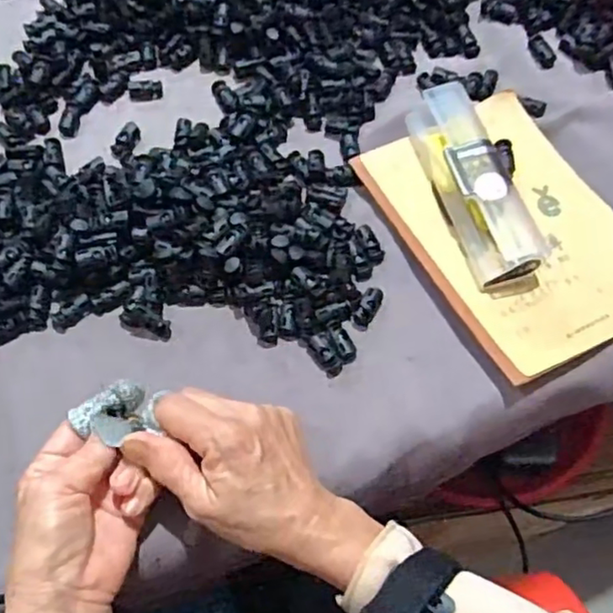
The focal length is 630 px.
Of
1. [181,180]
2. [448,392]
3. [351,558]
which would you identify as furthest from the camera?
[181,180]

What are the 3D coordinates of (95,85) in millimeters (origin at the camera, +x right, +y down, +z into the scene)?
(-173, -177, 531)

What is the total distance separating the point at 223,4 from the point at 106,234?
24.0cm

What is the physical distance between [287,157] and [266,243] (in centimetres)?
9.4

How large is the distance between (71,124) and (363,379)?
311 millimetres

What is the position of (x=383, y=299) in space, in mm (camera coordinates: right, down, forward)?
(53, -3, 452)

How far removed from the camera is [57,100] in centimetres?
52.1

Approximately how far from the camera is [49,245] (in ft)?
1.409

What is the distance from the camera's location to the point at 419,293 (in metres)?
0.452

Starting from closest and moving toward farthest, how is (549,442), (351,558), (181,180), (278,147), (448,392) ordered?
(351,558)
(448,392)
(181,180)
(278,147)
(549,442)

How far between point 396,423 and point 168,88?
0.337 m

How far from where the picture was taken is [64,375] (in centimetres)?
42.0

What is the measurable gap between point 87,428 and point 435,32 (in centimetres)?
43.7

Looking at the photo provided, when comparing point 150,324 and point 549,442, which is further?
point 549,442

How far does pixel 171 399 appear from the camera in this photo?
352 mm

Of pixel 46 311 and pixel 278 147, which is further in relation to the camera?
pixel 278 147

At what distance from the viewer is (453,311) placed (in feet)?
1.437

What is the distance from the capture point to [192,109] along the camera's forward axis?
1.729ft

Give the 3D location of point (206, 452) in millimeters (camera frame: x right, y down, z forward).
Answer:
(-54, 80, 332)

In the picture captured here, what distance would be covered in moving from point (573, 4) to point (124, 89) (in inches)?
14.72

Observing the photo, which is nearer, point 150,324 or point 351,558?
point 351,558

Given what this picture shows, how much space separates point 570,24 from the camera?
547 mm

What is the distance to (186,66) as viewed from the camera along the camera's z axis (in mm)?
553
